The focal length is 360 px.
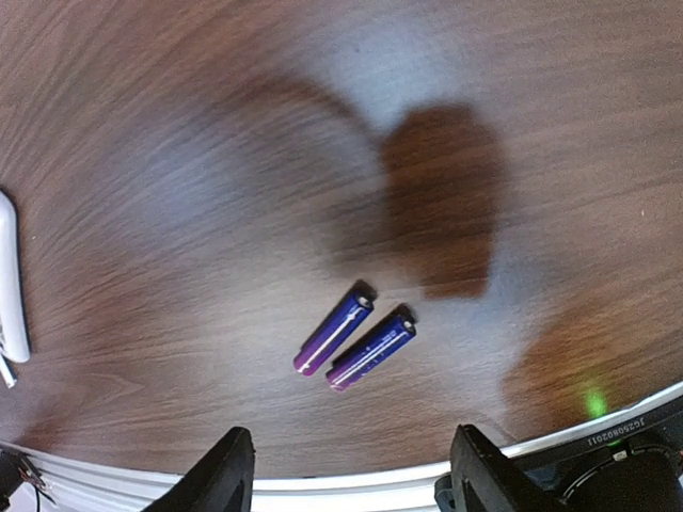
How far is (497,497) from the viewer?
0.195 ft

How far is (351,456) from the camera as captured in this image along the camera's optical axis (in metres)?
0.17

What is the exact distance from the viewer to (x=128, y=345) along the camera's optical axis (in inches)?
6.84

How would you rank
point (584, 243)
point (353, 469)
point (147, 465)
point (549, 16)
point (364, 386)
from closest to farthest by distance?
point (549, 16) → point (584, 243) → point (364, 386) → point (353, 469) → point (147, 465)

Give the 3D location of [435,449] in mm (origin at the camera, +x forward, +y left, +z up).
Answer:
(159, -45, -98)

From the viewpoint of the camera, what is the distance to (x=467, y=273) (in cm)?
12.6

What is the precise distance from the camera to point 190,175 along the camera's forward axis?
0.13 m

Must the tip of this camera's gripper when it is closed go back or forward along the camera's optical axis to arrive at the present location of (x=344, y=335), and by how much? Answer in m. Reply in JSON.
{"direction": "forward", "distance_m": 0.042}

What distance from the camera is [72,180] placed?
14.5 cm

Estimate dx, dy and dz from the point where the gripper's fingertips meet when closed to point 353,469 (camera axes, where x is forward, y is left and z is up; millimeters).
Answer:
(82, -2, -64)

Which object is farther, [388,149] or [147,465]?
[147,465]

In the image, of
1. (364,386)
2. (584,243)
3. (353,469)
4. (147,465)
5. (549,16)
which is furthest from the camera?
(147,465)

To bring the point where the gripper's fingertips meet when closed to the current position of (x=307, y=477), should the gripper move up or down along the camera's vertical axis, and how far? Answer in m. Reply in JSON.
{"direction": "down", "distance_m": 0.077}

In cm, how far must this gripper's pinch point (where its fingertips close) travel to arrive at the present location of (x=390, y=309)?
5.7

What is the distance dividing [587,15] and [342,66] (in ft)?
0.29

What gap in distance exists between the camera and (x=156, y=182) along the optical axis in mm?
136

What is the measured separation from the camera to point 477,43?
9.9 cm

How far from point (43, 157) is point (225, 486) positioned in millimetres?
189

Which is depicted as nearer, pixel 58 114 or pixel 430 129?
pixel 430 129

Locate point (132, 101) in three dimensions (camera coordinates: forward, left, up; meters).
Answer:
(0.125, 0.090, 0.064)

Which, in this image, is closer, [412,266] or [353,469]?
[412,266]

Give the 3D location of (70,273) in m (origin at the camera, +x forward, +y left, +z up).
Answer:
(0.166, 0.158, -0.011)

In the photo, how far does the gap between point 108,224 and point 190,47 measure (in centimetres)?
9.2

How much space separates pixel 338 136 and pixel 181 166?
6.5 cm

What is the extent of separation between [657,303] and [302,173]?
15.8 cm

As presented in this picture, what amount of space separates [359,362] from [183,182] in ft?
0.33

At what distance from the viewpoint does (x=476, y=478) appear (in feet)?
0.24
